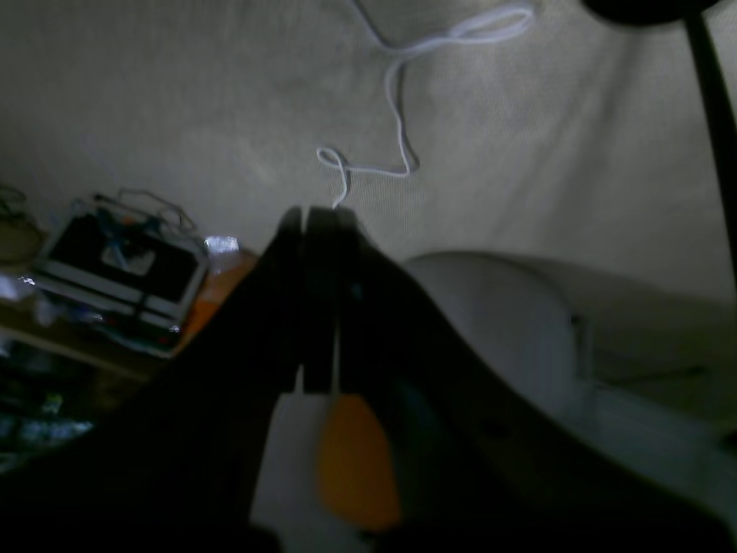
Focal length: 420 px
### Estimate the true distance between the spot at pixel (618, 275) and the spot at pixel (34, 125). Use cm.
154.5

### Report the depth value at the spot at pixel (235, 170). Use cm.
103.2

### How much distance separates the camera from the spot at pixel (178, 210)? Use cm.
126.9

